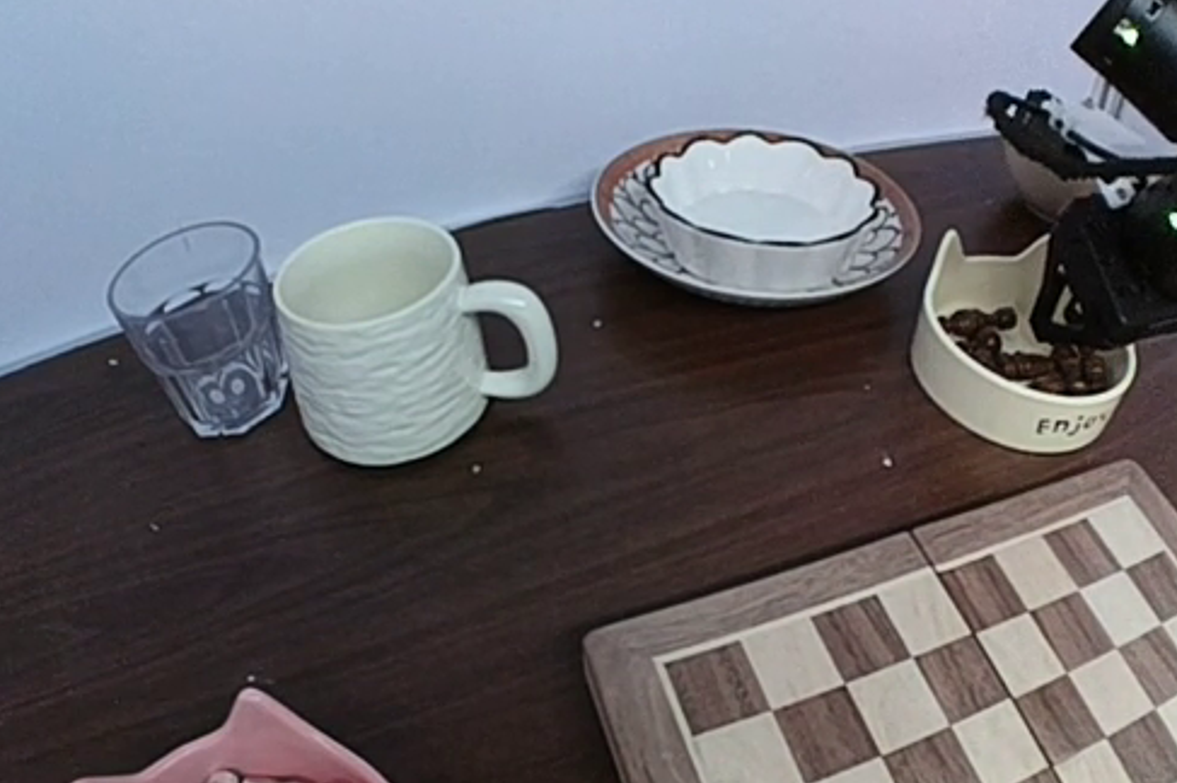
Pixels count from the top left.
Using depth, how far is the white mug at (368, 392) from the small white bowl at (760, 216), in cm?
About 28.6 centimeters

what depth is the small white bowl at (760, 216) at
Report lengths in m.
About 0.504 meters

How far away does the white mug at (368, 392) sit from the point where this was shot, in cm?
About 35.4 centimeters

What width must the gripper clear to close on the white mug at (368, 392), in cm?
About 11.7 centimeters

